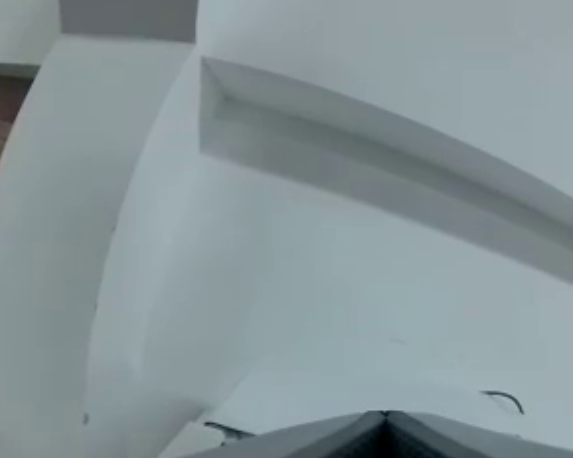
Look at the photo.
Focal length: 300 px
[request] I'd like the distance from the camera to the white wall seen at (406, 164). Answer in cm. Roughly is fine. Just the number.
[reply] 67
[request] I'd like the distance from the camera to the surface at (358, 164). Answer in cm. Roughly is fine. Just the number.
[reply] 68
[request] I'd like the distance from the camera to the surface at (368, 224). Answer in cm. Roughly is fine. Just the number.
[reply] 66
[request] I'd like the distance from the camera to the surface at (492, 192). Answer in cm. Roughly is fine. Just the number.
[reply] 62
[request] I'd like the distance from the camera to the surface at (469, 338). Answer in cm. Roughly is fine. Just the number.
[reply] 58
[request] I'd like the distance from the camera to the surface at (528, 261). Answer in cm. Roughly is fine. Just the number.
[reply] 58
